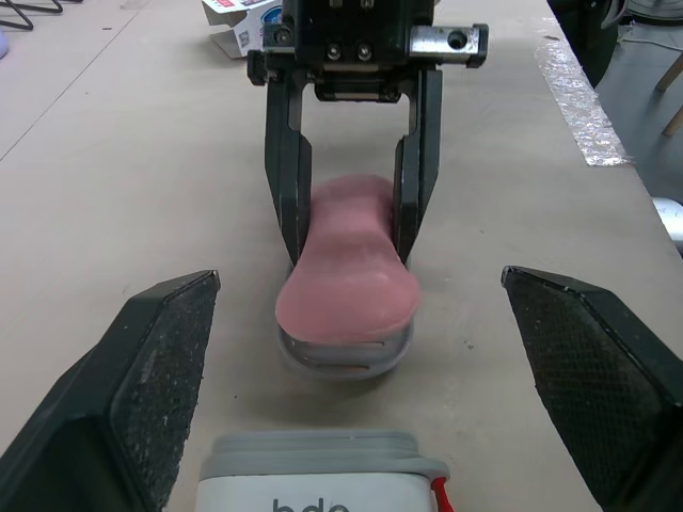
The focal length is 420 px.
### Nearer to camera: the spot at pixel (473, 126), or the case lid near (320, 454)?
The case lid near (320, 454) is closest.

### Checking: how far is the spot at pixel (366, 18) from my camera right now?
It's about 0.14 m away.

### If you measured from the camera, how much farther would the spot at pixel (490, 467) be than the spot at pixel (243, 453)?
0.02 m.

